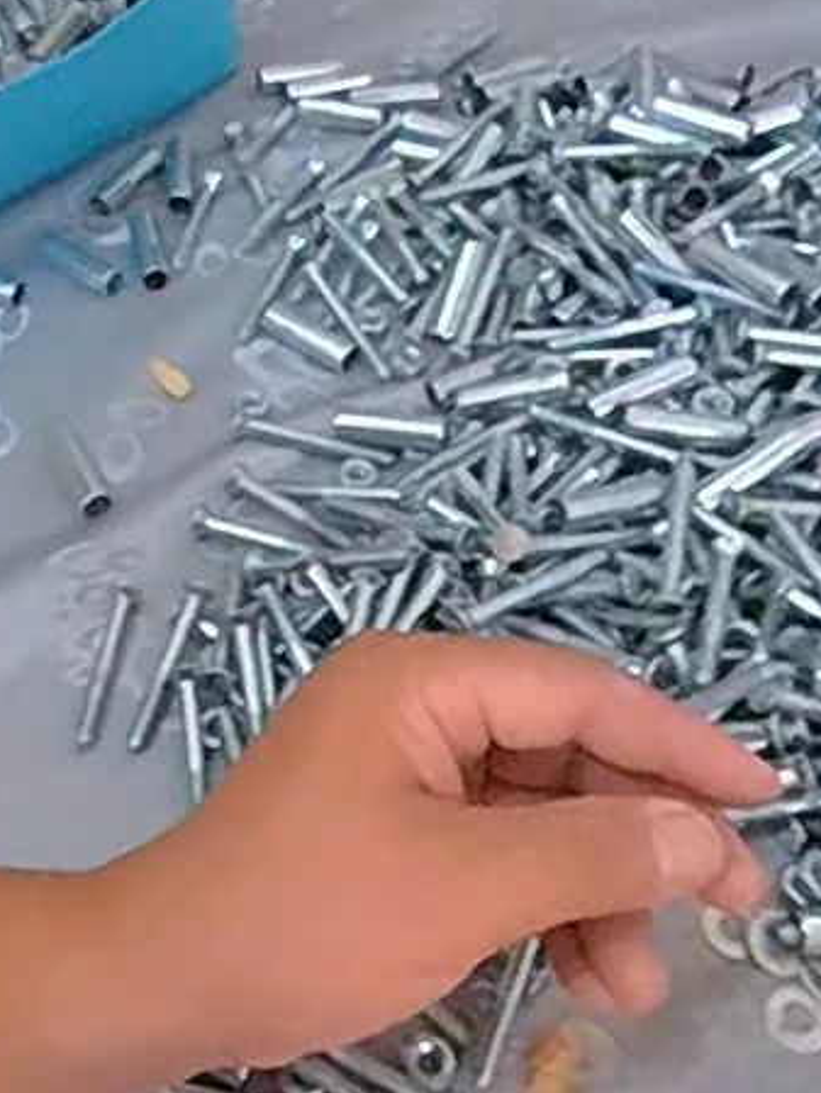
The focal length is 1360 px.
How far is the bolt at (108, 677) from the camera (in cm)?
42.4
